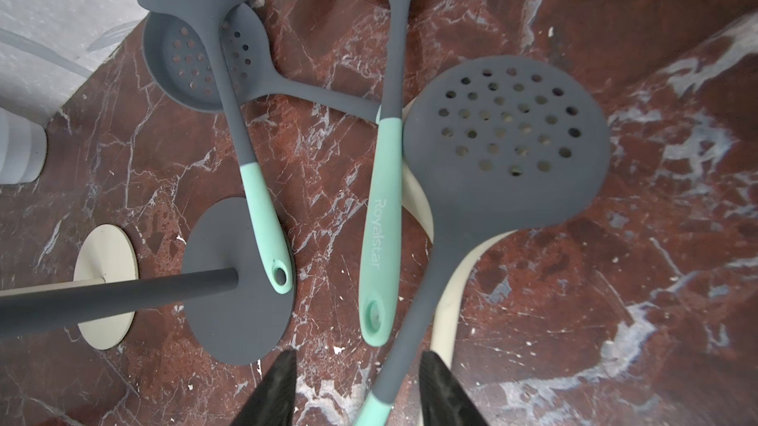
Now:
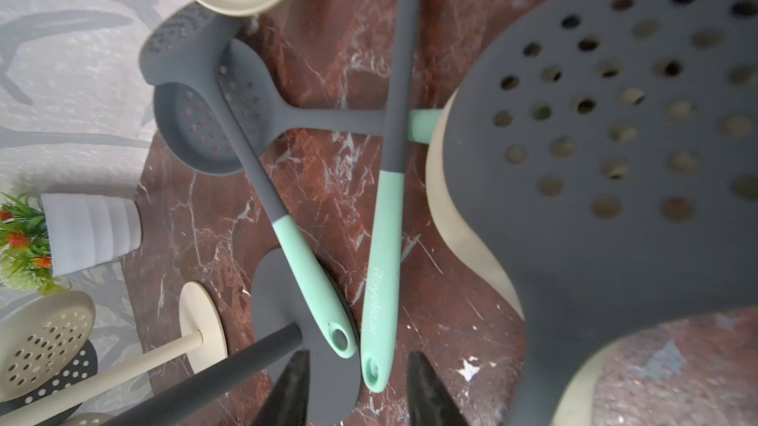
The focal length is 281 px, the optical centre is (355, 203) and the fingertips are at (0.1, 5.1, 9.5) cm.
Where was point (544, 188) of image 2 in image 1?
[458, 152]
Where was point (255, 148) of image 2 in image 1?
[238, 97]
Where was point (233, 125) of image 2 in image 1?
[224, 70]
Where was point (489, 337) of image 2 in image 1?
[402, 278]
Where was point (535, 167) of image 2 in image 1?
[456, 141]
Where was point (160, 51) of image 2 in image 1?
out of view
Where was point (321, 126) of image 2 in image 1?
[306, 97]
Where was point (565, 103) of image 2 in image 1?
[477, 112]
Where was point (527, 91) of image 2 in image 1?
[459, 101]
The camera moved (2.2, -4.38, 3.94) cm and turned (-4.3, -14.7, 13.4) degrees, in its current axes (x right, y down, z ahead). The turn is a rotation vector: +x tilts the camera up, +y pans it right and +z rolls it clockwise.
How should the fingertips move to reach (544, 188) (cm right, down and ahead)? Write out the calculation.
Match in image 1: (458, 152)
Lens distortion: small
With the camera's turn undone = (458, 152) rotated by (4.3, 14.7, -13.4) degrees = (532, 86)
Shift in y = 86 - 188 = -102 px
Pixels from centre = 86 - 203 = -117 px
Depth = (focal length * move down - pixels from centre * move ahead) / shift = (281 * (-4.38) - (-117) * 3.94) / (-102) = (-1230.78 - (-460.98)) / (-102) = -769.8 / (-102) = 7.5 cm
Right of the camera = (x - centre x) * depth / focal length = (544 - 355) * 7.5 / 281 = 5.0 cm
Down from the camera = (y - centre y) * depth / focal length = (188 - 203) * 7.5 / 281 = -0.4 cm
From the fingertips = (right, down, depth) - fingertips = (5.0, -0.4, 7.5) - (0.1, 5.1, 9.5) = (4.9, -5.5, -2.0) cm
Between the fingers? no
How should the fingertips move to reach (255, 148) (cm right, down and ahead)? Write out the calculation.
Match in image 1: (238, 97)
Lens distortion: small, but non-square pixels can throw off triangulation
Depth by eye: about 22.2 cm
Right of the camera: about -7.9 cm
Down from the camera: about -4.1 cm
From the fingertips = (right, down, depth) - fingertips = (-7.9, -4.1, 22.2) - (0.1, 5.1, 9.5) = (-8.0, -9.2, 12.7) cm
Between the fingers? no
